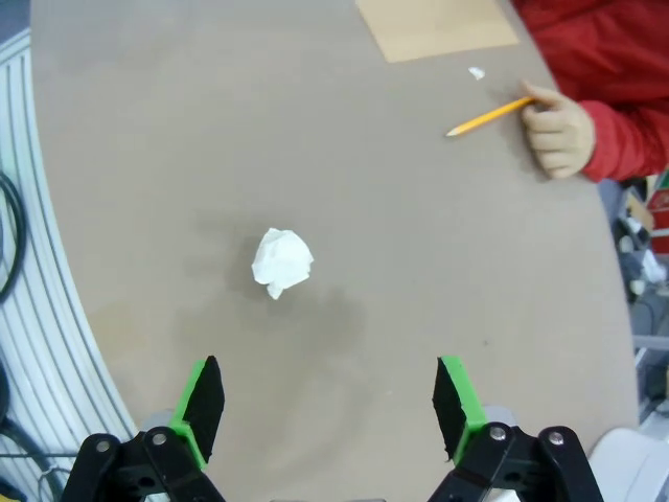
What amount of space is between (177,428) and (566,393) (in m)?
0.46

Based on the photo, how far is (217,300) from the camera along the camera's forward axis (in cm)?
31.0

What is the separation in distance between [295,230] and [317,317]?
7.8 cm

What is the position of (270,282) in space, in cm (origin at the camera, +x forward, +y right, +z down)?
(29.4, -5.1, 1.8)

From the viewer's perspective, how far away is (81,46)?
0.28m

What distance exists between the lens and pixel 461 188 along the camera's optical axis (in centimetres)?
36.5

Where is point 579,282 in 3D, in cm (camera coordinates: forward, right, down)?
(39.9, 30.0, 2.8)

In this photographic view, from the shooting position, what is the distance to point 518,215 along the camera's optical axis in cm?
38.0

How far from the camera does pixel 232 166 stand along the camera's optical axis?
0.32 m

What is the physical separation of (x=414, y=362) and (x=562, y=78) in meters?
0.50

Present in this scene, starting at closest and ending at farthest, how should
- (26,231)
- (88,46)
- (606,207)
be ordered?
1. (88,46)
2. (26,231)
3. (606,207)

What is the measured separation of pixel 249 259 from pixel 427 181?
0.18 m

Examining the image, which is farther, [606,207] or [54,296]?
[606,207]

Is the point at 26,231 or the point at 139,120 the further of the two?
the point at 26,231

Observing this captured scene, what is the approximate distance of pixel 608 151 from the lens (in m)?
0.38

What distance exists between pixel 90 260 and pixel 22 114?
0.34 m

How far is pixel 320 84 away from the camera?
1.107ft

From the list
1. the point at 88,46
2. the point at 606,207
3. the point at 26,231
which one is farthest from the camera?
the point at 606,207

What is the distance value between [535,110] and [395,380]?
13.46 inches

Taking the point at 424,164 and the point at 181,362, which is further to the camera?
the point at 424,164

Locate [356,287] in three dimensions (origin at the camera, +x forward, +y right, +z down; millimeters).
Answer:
(337, 19, 24)

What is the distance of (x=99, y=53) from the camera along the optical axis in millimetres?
289

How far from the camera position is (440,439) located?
35.1cm
